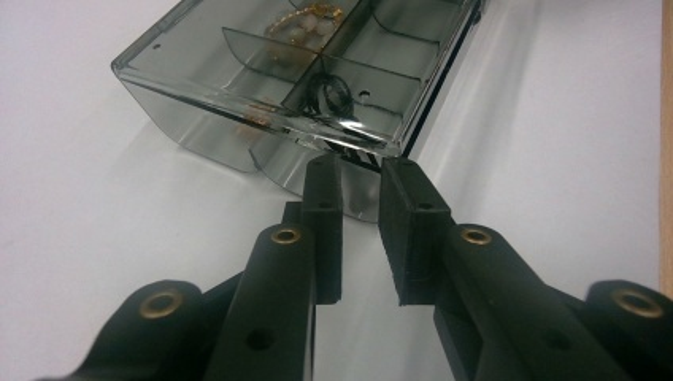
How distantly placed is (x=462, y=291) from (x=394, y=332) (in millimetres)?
66

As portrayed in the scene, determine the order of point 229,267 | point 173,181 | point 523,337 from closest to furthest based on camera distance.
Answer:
1. point 523,337
2. point 229,267
3. point 173,181

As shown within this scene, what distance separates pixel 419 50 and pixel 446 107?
0.044 meters

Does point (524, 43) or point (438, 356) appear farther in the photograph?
point (524, 43)

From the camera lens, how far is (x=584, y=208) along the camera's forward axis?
0.465 feet

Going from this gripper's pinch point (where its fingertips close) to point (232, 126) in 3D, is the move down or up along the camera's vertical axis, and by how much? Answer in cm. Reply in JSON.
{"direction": "up", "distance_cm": 2.6}

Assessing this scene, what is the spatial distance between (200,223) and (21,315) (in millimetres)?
78

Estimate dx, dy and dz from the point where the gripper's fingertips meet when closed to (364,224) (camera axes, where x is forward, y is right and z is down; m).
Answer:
(0.034, 0.002, 0.012)

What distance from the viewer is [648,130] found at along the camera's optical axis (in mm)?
158

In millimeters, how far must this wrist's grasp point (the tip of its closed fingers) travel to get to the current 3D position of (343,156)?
18

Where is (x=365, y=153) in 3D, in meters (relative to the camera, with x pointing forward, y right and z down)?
(0.096, 0.008, -0.010)

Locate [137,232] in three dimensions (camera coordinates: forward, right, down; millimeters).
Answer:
(155, -90, 19)

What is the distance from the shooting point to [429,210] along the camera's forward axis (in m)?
0.077

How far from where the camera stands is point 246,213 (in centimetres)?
15.5

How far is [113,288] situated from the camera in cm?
14.2

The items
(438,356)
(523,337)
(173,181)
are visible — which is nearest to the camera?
(523,337)

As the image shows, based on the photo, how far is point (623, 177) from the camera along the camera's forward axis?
5.81 inches

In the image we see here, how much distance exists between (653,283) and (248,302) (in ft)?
0.485

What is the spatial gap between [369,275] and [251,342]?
0.088m

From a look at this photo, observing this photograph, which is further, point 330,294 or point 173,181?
point 173,181

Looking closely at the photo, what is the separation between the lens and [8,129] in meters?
0.195

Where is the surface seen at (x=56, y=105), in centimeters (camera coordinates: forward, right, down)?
(20.2, -16.6, -5.0)

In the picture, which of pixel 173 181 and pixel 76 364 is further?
pixel 173 181

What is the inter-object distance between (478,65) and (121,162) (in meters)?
0.196

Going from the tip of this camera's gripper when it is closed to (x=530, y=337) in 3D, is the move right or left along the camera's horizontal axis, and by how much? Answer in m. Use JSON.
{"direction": "right", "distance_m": 0.019}

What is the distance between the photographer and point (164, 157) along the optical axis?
0.574ft

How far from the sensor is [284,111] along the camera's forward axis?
12.1 cm
